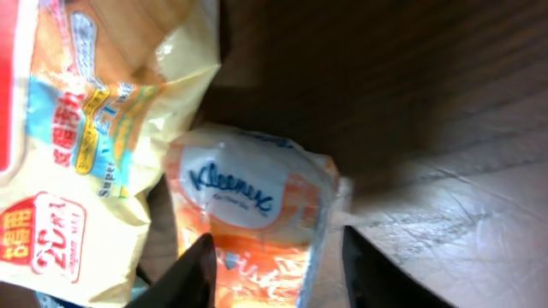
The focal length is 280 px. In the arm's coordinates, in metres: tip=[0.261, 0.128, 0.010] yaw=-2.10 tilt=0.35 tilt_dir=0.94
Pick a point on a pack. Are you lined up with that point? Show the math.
Pack: at (257, 214)
Going straight down, the gripper lands at: (270, 254)
Error right in the image ≈ -0.003 m
Error up in the image ≈ 0.018 m
Image right, in the arm's axes = (cos(yaw), sin(yaw)) = (cos(-2.10), sin(-2.10)) = (-0.505, -0.863)
Image up, in the arm's axes = (-sin(yaw), cos(yaw)) = (0.863, -0.505)
Move = error right · image right + error up · image up = -0.003 · (-0.505, -0.863) + 0.018 · (0.863, -0.505) = (0.017, -0.007) m
Target = tip + move = (0.261, 0.128) + (0.017, -0.007) = (0.278, 0.121) m
Distance to move = √(0.017² + (-0.007)²) = 0.018 m
Lined up (within 0.02 m)? 0.018 < 0.02, so yes
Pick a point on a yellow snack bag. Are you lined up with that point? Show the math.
Yellow snack bag: at (77, 128)
Going straight down, the gripper lands at: (270, 254)
Error right in the image ≈ -0.069 m
Error up in the image ≈ 0.039 m
Image right, in the arm's axes = (cos(yaw), sin(yaw)) = (cos(-2.10), sin(-2.10)) = (-0.505, -0.863)
Image up, in the arm's axes = (-sin(yaw), cos(yaw)) = (0.863, -0.505)
Move = error right · image right + error up · image up = -0.069 · (-0.505, -0.863) + 0.039 · (0.863, -0.505) = (0.069, 0.040) m
Target = tip + move = (0.261, 0.128) + (0.069, 0.040) = (0.330, 0.168) m
Distance to move = √(0.069² + 0.040²) = 0.080 m
Lined up (within 0.02 m)? 0.080 ≥ 0.02, so no
